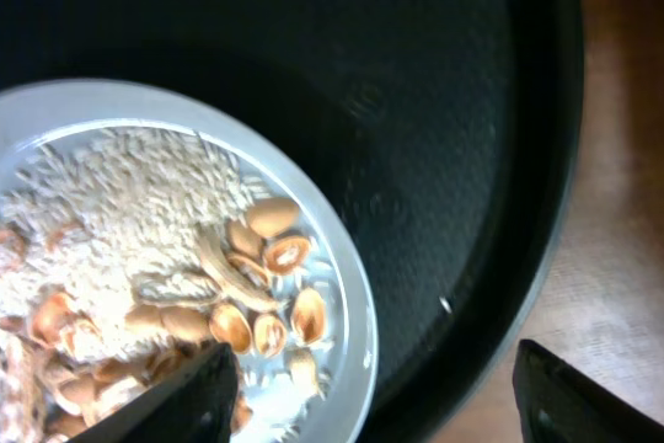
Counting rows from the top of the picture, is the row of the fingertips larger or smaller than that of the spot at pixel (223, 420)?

The row number is smaller for the fingertips.

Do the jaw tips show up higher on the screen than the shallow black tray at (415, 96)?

No.

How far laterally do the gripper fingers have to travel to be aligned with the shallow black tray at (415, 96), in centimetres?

Should be 1.5 centimetres to the right.

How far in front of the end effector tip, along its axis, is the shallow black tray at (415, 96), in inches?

About 3.5 inches along the axis.

